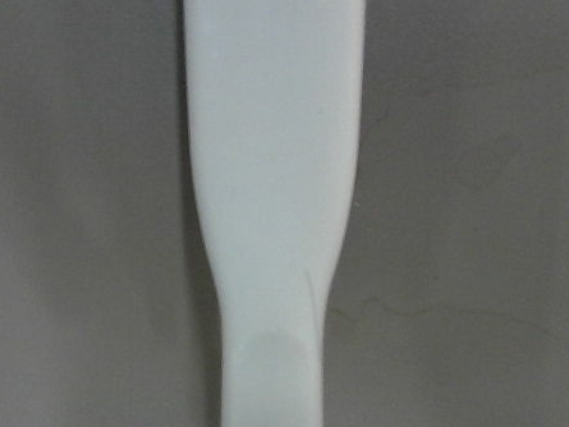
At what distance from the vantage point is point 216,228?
16.7 cm

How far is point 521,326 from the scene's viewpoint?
197 millimetres

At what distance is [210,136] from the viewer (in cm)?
16.3

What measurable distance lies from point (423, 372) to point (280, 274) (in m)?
0.066

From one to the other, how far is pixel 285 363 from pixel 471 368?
0.068 metres

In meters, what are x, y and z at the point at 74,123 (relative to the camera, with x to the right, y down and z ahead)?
(-0.064, -0.028, 0.177)

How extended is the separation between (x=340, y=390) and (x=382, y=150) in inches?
3.14

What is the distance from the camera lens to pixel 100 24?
0.174m

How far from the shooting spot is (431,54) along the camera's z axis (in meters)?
0.182

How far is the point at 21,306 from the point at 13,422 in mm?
41

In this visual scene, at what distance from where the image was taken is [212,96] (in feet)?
0.527

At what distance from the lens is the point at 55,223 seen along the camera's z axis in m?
0.182

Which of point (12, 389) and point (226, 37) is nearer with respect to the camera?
point (226, 37)

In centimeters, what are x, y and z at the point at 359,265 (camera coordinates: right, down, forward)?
(2.4, 1.7, 19.0)

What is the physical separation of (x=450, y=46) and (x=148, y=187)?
0.100 metres

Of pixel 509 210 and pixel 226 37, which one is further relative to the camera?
pixel 509 210

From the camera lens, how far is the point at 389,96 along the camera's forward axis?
183mm

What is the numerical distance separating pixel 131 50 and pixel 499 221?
0.125m

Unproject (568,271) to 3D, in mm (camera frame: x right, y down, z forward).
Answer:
(90, 19, 195)

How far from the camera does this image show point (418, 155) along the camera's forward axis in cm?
18.6

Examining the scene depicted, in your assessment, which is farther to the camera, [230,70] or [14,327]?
[14,327]
